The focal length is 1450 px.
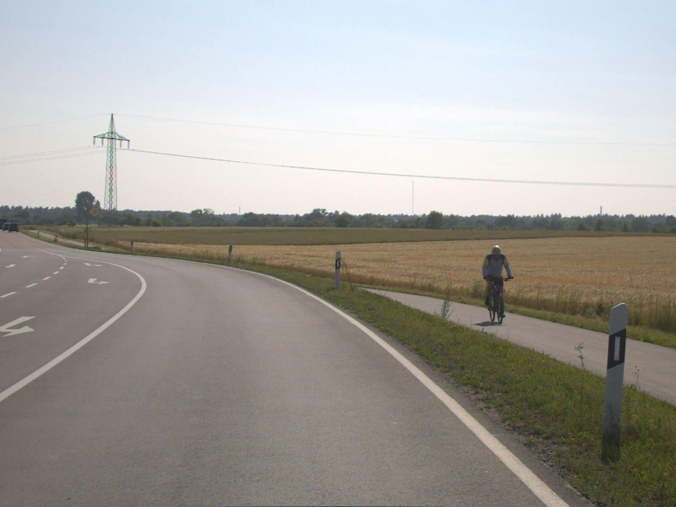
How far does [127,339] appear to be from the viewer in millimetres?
20207

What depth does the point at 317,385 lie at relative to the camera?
14743 mm

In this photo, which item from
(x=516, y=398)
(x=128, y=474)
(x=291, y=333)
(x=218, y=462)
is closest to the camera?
(x=128, y=474)

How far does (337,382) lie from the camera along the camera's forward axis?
48.3ft

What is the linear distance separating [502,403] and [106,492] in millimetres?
5240

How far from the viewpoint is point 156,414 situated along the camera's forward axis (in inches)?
477

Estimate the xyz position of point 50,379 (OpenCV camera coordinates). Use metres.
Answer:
(-3.01, 1.30, 15.08)

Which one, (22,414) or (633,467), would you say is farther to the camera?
(22,414)

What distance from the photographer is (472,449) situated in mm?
10285

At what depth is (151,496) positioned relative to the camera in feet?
27.5

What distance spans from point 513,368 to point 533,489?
23.8 feet

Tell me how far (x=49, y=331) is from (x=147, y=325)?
1.75m

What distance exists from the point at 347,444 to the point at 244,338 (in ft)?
32.6

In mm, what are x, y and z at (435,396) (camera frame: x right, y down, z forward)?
(905, 1325, 13498)

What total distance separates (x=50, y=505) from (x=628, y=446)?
14.3 feet

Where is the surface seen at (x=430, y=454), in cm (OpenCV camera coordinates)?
(64, 139, 1007)

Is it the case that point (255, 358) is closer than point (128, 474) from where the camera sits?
No

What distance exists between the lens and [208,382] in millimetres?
14663

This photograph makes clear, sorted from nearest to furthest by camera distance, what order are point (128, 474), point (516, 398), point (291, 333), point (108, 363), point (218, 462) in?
point (128, 474) → point (218, 462) → point (516, 398) → point (108, 363) → point (291, 333)

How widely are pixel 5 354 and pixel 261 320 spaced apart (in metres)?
6.83

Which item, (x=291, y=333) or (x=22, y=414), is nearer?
(x=22, y=414)

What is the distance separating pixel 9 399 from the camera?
13.3 metres

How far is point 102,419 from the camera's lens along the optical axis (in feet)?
39.0
